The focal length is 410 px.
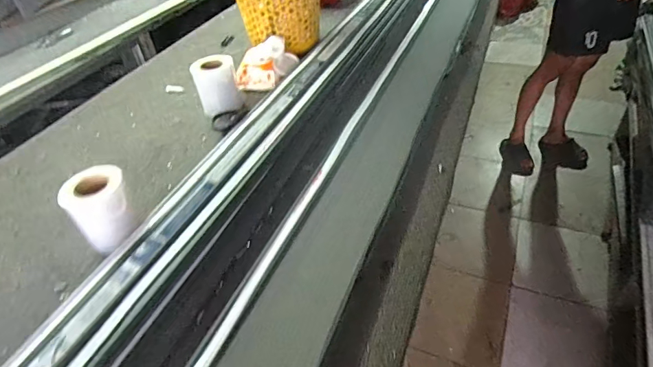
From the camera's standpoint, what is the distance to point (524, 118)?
6.703ft

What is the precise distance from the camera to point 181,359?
47.7 cm

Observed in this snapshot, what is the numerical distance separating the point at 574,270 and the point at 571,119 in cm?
88.7

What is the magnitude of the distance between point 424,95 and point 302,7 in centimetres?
38.5

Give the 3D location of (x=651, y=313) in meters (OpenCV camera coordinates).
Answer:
(0.776, 0.311, 0.960)

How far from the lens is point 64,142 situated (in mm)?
846

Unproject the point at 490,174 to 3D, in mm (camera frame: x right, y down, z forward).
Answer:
(836, -43, 2074)

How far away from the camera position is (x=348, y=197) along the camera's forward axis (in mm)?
626

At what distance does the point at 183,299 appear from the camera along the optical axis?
51.0 cm

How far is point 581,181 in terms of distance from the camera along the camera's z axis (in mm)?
1964

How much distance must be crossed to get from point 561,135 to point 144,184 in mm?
2129

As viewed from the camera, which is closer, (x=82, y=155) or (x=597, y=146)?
(x=82, y=155)

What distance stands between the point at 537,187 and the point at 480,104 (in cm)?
66.4

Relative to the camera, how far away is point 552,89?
2046mm

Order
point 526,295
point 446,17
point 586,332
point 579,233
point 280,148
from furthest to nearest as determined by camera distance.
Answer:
point 579,233 → point 526,295 → point 586,332 → point 446,17 → point 280,148

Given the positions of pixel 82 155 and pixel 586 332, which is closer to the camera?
pixel 82 155

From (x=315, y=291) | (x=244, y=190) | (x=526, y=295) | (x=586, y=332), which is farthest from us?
(x=526, y=295)

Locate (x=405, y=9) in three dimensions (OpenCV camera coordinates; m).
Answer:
(0.243, -0.538, 1.271)

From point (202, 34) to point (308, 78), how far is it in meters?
0.554

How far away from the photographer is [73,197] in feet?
1.812

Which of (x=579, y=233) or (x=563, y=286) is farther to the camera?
(x=579, y=233)

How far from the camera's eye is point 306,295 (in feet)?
1.634

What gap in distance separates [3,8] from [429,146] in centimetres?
171.6
